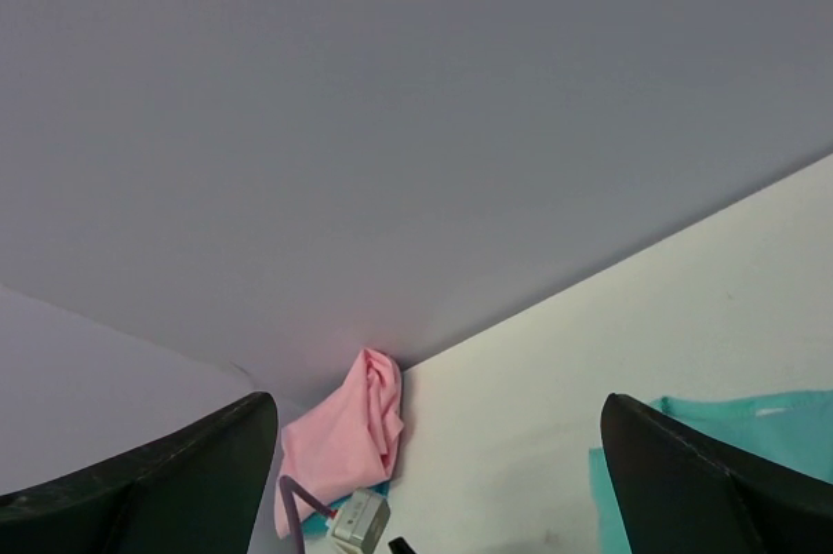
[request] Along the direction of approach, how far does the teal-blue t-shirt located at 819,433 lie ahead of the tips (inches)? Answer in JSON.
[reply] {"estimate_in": 2.7}
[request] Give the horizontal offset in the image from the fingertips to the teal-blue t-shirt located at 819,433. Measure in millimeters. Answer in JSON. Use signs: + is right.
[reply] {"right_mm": 218}
